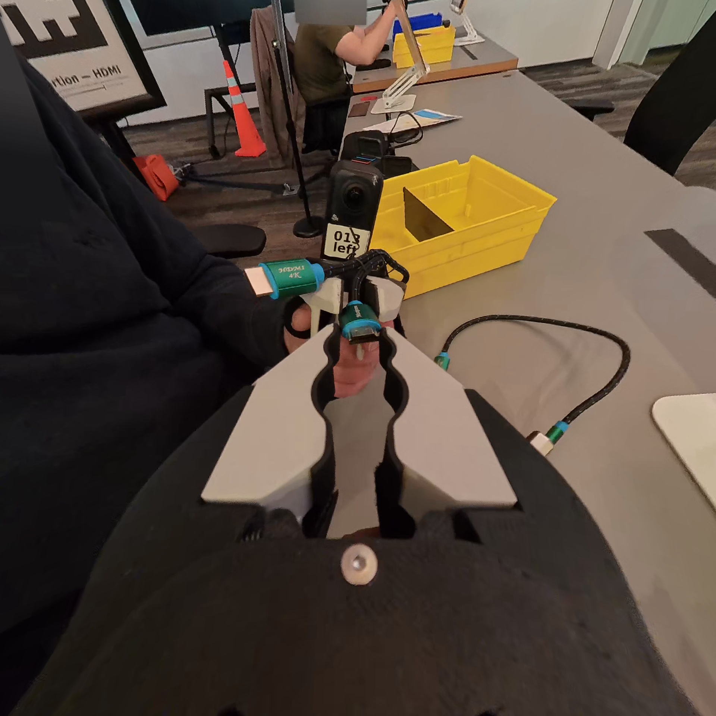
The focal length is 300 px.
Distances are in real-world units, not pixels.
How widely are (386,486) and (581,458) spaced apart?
7.96 inches

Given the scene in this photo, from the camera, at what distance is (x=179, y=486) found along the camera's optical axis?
6.5cm

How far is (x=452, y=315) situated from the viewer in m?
0.454

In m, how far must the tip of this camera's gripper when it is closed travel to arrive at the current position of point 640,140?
1.448

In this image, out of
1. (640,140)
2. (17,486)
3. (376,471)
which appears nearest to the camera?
(17,486)

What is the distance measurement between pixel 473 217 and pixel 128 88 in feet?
2.308

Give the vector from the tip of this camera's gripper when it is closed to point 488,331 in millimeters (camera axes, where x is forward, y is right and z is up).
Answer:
(273, 185, 22)

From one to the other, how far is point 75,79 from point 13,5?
0.289 ft

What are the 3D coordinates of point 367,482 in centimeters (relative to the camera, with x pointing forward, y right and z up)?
(31.6, 1.0, -13.1)

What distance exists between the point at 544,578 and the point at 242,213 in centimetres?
273.4

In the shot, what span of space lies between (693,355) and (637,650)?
19.30 inches

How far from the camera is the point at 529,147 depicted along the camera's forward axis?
813 millimetres

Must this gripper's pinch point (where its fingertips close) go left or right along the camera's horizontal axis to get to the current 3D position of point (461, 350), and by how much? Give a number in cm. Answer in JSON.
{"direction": "right", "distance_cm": 14.0}

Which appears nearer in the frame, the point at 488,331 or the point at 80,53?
the point at 488,331

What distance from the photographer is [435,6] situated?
348.5 cm

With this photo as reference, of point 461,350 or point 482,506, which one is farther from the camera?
point 461,350

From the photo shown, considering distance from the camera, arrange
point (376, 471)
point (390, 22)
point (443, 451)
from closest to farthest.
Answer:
point (443, 451) < point (376, 471) < point (390, 22)

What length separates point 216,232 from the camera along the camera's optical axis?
528mm

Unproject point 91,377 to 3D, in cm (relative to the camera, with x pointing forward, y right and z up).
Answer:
(22.6, -20.1, -1.4)

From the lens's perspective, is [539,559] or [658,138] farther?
[658,138]

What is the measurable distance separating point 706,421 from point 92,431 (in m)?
0.564

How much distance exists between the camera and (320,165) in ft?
8.896

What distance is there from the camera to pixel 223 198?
2.553 meters

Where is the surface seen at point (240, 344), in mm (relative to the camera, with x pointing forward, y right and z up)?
(377, -148, 17)

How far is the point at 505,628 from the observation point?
0.043m

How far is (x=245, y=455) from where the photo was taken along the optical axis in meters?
0.072

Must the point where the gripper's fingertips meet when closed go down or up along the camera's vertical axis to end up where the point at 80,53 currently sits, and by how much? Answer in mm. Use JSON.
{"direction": "up", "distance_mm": 504}
